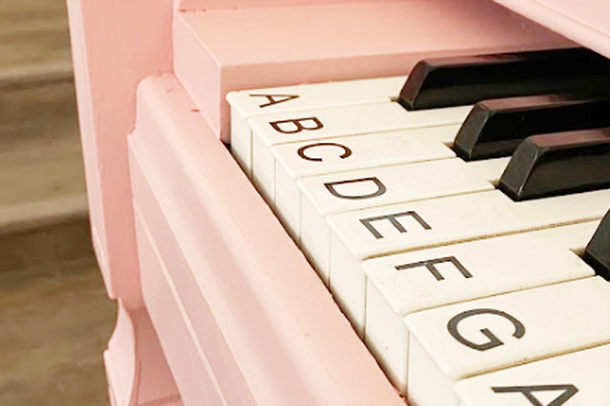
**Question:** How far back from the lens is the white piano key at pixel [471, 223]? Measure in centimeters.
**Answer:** 44.7

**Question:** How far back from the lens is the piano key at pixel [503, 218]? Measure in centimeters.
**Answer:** 45.0

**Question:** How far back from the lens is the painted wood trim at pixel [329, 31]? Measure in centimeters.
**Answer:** 58.8

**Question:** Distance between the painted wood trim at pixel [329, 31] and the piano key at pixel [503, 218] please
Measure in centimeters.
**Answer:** 16.1

